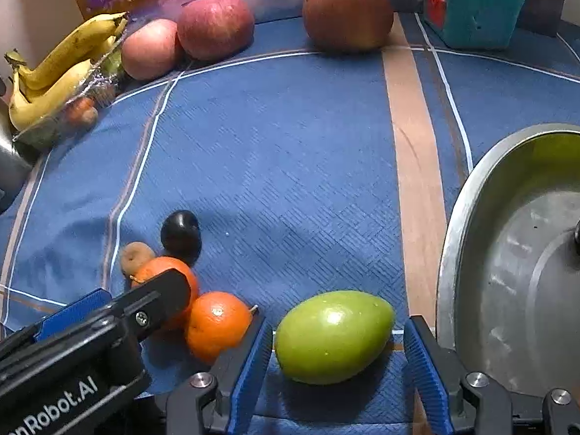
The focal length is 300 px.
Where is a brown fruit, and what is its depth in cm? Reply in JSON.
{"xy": [349, 13], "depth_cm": 17.9}
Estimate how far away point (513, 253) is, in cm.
15.1
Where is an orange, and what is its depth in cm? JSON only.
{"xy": [220, 319], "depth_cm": 12.5}
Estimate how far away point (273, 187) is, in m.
0.174
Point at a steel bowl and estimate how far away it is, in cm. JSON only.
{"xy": [528, 314], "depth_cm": 13.9}
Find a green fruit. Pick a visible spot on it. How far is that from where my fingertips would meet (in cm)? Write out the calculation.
Where the fingertips would meet: pixel (337, 328), depth ~ 12.9 cm
Green fruit: pixel (332, 336), depth ~ 11.5 cm
Forward = object depth - fingertip depth = 11.5 - 12.9 = -1.4 cm
Right of the fingertips ~ -0.2 cm
Down from the fingertips ~ 0.0 cm
Total distance = sqrt(forward**2 + right**2 + down**2) = sqrt((-1.4)**2 + (-0.2)**2 + 0.0**2) = 1.4 cm
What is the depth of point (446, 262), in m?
0.120
